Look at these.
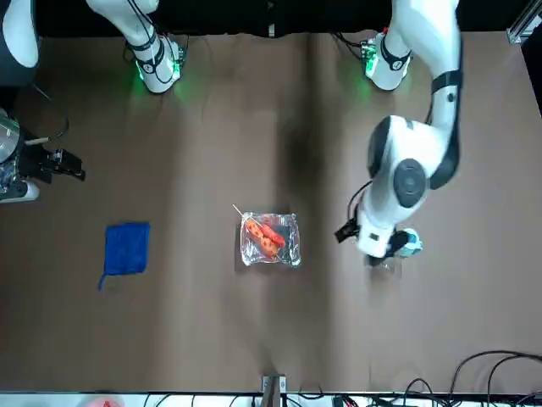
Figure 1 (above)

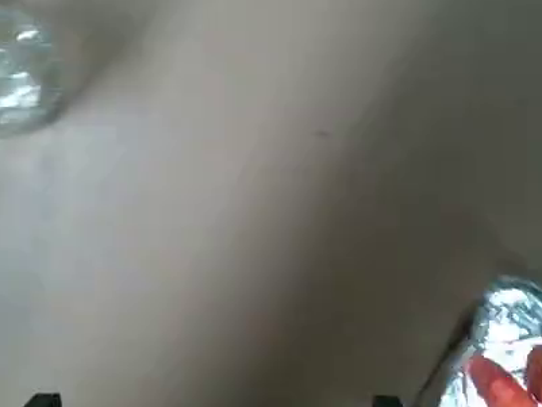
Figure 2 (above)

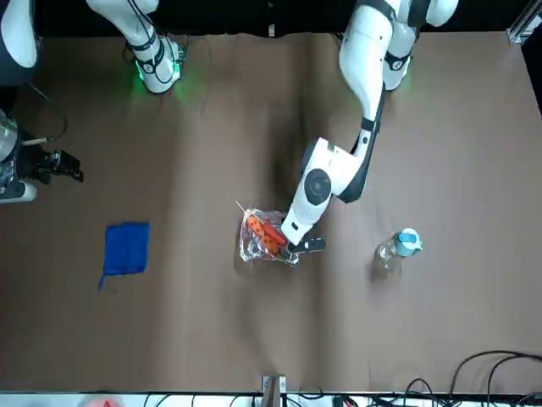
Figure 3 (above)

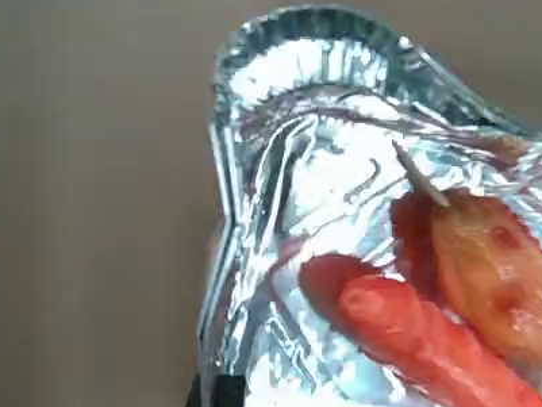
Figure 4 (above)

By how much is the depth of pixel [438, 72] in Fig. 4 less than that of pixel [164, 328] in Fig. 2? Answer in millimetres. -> 195 millimeters
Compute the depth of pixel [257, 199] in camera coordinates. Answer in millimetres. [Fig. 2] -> 354 millimeters
